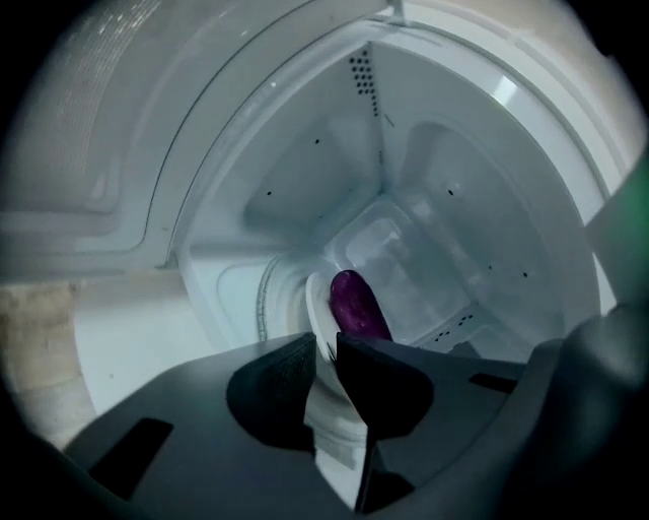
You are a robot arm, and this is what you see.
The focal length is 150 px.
purple eggplant position in the image ... x=354, y=304
camera depth of the point at x=197, y=223 ... 8.7 cm
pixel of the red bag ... Not in frame
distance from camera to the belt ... Can't see any belt
